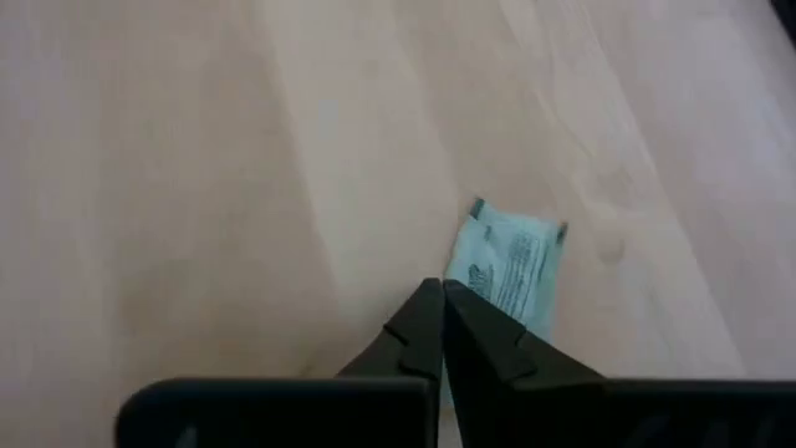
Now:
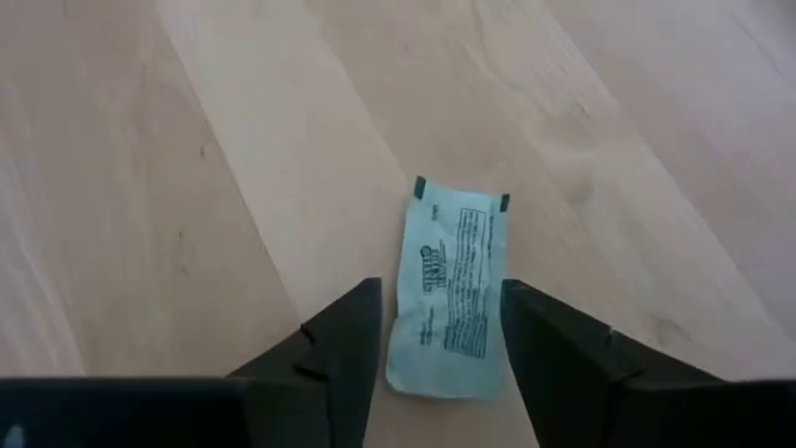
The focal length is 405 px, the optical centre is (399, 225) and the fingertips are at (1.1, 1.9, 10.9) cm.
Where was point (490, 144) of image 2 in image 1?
[544, 188]
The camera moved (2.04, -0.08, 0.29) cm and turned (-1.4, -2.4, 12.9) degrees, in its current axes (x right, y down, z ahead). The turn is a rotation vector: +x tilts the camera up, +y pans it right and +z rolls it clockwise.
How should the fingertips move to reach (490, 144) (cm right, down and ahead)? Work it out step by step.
Match in image 1: (544, 188)
Lens distortion: small
Without the rotation = (544, 188) rotated by (1.4, 2.4, -12.9) degrees = (550, 143)
Parallax in x = 550 - 490 = 60 px
Pixels from centre = 550 - 399 = 151 px
Depth = (focal length * move right - pixels from centre * move ahead) / parallax = (405 * 2.04 - 151 * 0.29) / 60 = (826.2 - 43.79) / 60 = 782.41 / 60 = 13.0 cm
Right of the camera = (x - centre x) * depth / focal length = (490 - 399) * 13.0 / 405 = 2.9 cm
Down from the camera = (y - centre y) * depth / focal length = (144 - 225) * 13.0 / 405 = -2.6 cm
Offset = (right, down, depth) - fingertips = (2.9, -2.6, 13.0) - (1.1, 1.9, 10.9) = (1.8, -4.5, 2.1) cm
Is that point where the fingertips would close? no
